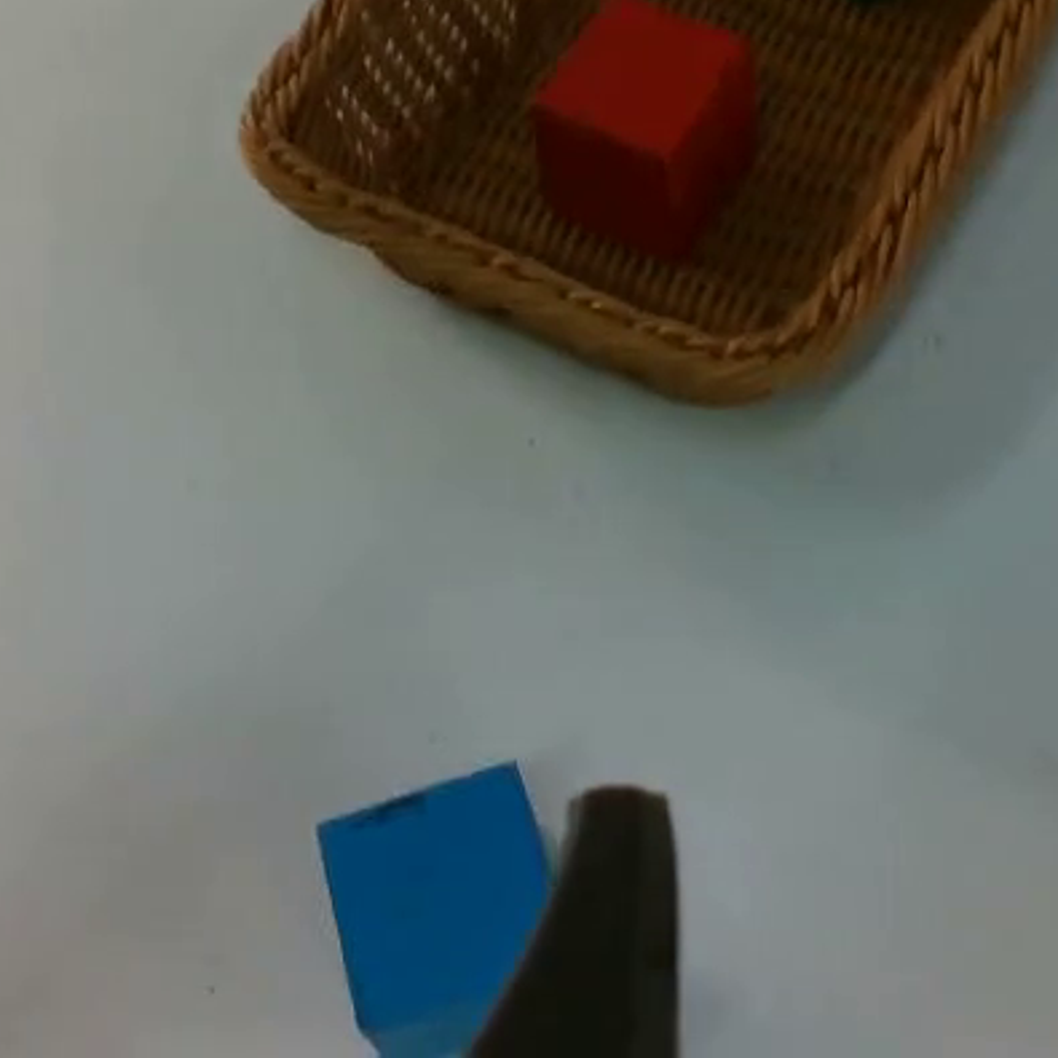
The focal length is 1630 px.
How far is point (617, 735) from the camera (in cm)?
44.1
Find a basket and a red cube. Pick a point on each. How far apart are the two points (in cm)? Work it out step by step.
Basket: pixel (826, 121), depth ~ 52.4 cm
Red cube: pixel (638, 124), depth ~ 46.4 cm
Gap in the image plane ~ 6.4 cm
Depth gap = 52.4 - 46.4 = 6.0 cm
Distance = sqrt(gap in the image plane**2 + depth gap**2) = sqrt(6.4**2 + 6.0**2) = 8.8 cm
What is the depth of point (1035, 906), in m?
0.41
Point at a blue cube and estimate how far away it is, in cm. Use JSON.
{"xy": [429, 882], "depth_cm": 37.7}
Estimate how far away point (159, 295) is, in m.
0.53
